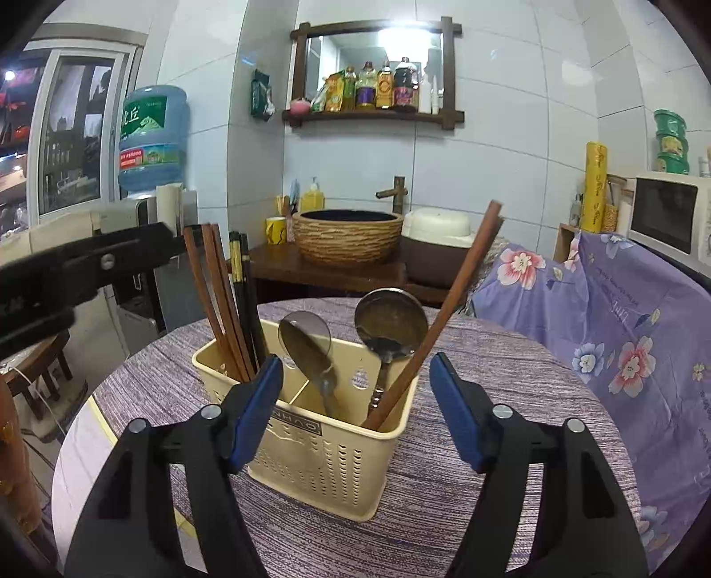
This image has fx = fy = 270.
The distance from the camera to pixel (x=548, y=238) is 98 cm.
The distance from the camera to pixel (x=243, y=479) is 21 cm.
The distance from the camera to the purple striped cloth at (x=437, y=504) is 19 cm.
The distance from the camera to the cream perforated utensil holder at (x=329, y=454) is 14 cm.
